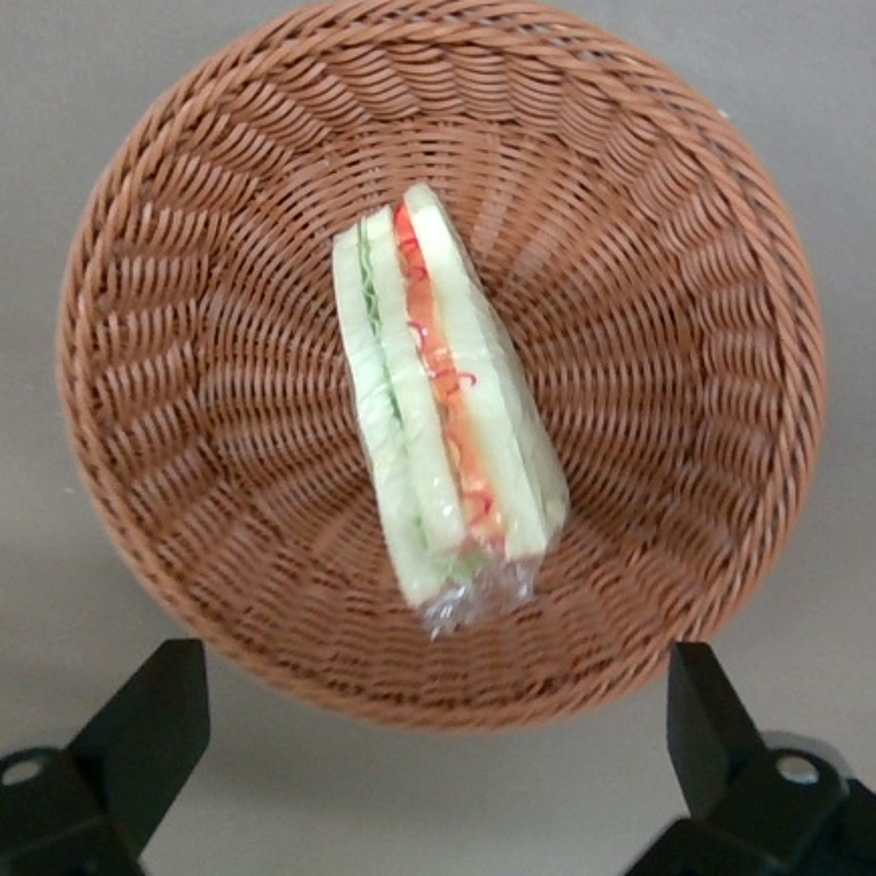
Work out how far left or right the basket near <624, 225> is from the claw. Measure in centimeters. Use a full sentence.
The TCP must translate sideways to align with the basket near <624, 225>, by 6.3 cm to the right.

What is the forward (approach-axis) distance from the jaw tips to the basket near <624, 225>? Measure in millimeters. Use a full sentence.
Looking down the gripper's axis, the fingertips are behind the basket near <624, 225> by 171 mm.

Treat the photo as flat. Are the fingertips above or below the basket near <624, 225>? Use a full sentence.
The fingertips appear below the basket near <624, 225> in the photo.

